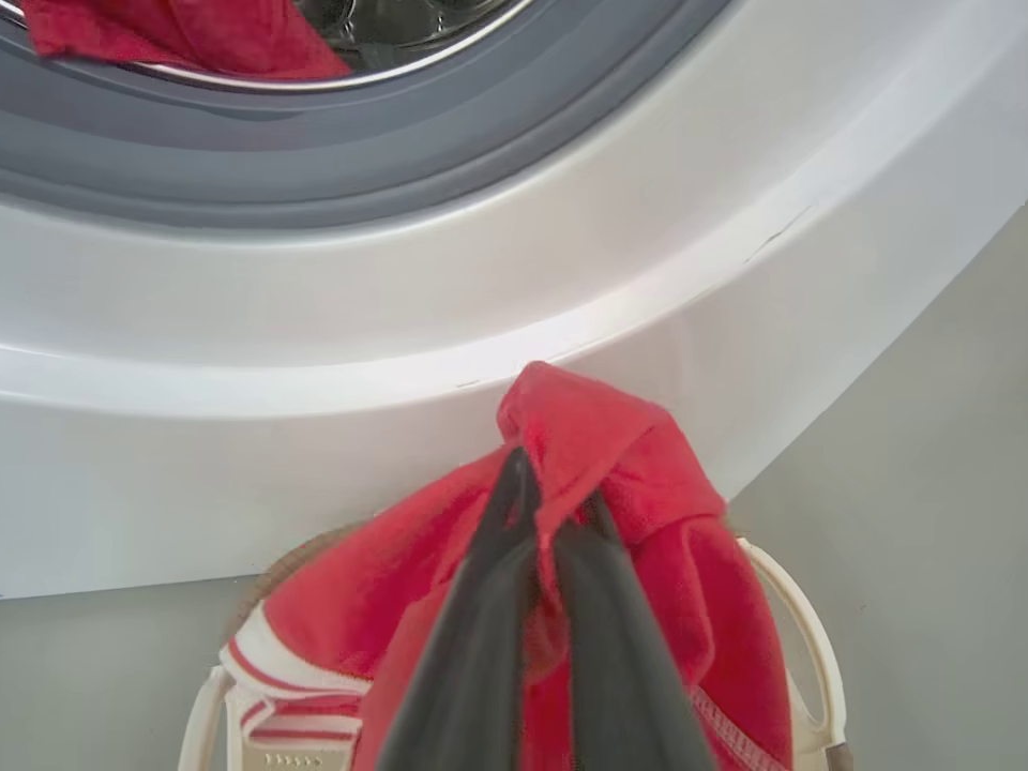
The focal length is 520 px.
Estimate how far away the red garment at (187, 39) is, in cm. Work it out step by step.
Real span ≈ 9.9 cm
Opposite edges: (31, 39), (321, 39)
Span in pixels = 321 - 31 = 290 px
Depth = focal length × real span / span in pixels = 520 × 9.9 / 290 = 17.8 cm
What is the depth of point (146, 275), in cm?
18.5
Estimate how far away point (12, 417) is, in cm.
20.5
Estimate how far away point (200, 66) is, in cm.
19.5
